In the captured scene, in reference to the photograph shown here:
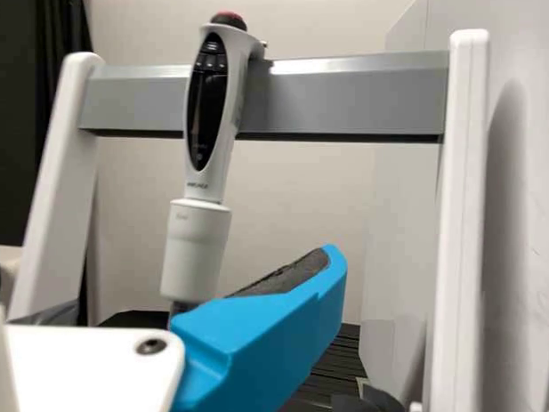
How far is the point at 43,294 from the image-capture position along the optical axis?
0.899ft

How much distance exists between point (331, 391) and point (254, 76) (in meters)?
0.465

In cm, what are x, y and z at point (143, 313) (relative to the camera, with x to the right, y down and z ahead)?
(-36.0, 29.8, 107.9)

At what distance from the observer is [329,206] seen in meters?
0.961

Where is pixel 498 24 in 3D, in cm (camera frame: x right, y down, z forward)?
(14.1, -11.4, 24.7)

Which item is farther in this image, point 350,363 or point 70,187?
point 350,363

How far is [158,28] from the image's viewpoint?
3.444 ft

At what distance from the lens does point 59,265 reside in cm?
28.5

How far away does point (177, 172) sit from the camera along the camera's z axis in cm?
103.8

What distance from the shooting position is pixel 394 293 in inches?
16.16

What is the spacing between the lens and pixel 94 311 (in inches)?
46.14

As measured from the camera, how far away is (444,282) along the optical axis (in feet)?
0.652

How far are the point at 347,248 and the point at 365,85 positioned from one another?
760 mm

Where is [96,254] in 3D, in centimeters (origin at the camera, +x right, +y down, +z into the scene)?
(-52.5, 14.2, 115.8)

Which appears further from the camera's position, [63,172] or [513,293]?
[63,172]

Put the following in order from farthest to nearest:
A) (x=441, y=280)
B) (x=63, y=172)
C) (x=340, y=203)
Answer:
(x=340, y=203), (x=63, y=172), (x=441, y=280)

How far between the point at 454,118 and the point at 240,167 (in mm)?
838

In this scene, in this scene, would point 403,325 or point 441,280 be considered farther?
point 403,325

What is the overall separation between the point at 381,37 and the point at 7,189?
3.389 feet

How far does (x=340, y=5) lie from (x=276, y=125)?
0.810 metres

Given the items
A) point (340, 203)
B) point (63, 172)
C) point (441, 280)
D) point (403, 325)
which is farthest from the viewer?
point (340, 203)

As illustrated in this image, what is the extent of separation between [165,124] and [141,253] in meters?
0.912

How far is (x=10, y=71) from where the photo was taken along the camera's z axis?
1.017 metres
